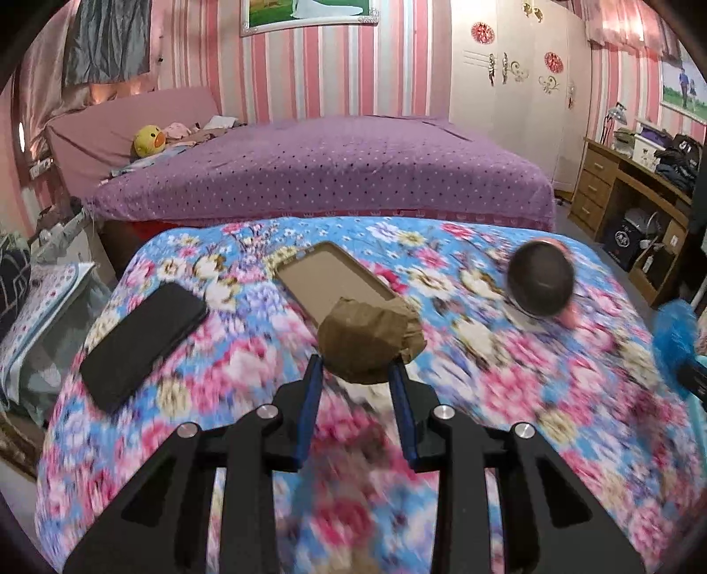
The brown paper wad @ (370, 342) less wide than 2.5 centimeters? -> Nope.
I need to know which is nearer the camera, the phone case @ (335, 277) or the brown paper wad @ (370, 342). -> Closer: the brown paper wad
what's the real distance the brown paper wad @ (370, 342) to the phone case @ (335, 277) -> About 15.6 centimeters.
